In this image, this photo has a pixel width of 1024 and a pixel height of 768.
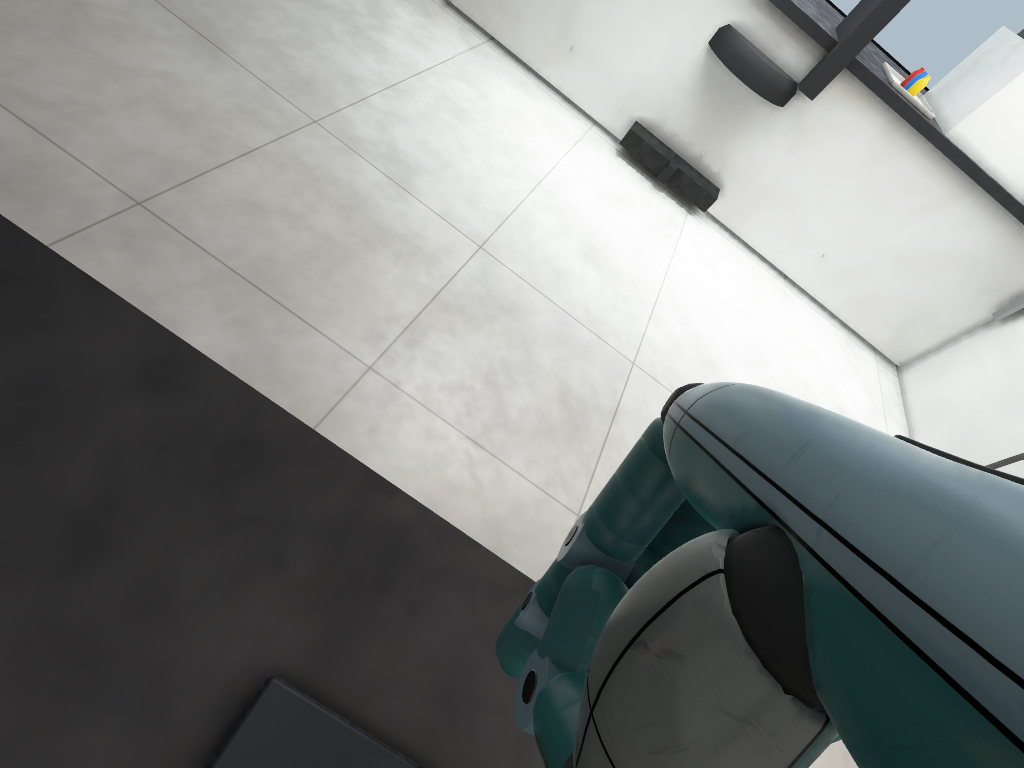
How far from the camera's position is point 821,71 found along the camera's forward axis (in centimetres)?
192.6

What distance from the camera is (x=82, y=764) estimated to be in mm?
158

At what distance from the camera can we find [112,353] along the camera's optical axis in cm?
22.2

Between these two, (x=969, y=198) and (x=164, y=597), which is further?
(x=969, y=198)

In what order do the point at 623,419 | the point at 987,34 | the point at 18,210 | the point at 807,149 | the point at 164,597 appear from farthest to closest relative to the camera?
the point at 987,34 → the point at 807,149 → the point at 623,419 → the point at 18,210 → the point at 164,597

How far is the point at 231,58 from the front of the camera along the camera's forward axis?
4.896ft

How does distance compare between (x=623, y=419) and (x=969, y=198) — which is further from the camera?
(x=969, y=198)

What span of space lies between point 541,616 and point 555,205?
6.214 ft

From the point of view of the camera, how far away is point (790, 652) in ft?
0.236

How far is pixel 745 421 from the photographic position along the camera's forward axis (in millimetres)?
104

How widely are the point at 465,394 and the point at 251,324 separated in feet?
1.617

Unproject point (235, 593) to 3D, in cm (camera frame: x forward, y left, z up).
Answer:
(19.8, 10.6, -8.0)

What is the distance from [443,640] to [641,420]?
1362mm

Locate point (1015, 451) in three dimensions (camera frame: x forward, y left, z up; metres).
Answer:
(1.872, -1.814, -0.243)

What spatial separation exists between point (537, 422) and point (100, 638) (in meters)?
1.175

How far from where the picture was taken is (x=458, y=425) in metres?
1.213

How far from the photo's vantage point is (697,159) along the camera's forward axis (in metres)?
2.361

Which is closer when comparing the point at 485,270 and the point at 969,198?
the point at 485,270

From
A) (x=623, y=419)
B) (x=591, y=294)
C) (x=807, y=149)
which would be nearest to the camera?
(x=623, y=419)

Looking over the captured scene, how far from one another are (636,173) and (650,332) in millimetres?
994

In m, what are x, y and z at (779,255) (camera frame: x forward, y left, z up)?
(2.493, -1.283, 0.617)

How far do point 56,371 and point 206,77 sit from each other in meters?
1.591

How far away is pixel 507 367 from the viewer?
1.381m
